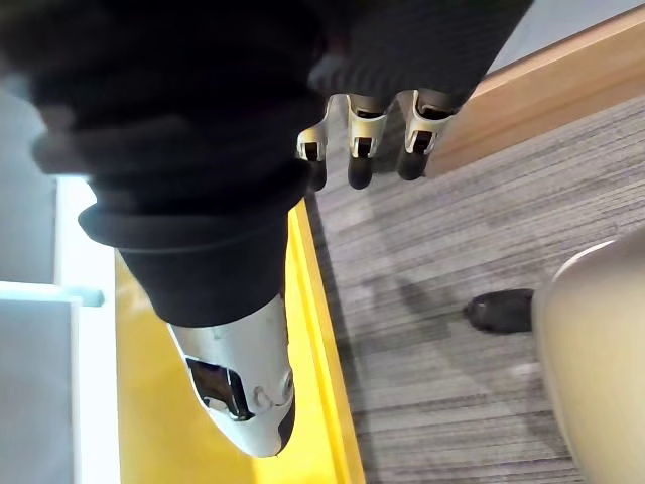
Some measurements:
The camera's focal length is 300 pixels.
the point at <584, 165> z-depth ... 509 millimeters
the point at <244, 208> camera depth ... 54 millimeters
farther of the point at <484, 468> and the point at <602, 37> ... The point at <484, 468>
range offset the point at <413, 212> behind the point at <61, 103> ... 588 millimeters
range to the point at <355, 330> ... 649 millimeters
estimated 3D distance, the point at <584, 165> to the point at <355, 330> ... 498 millimeters
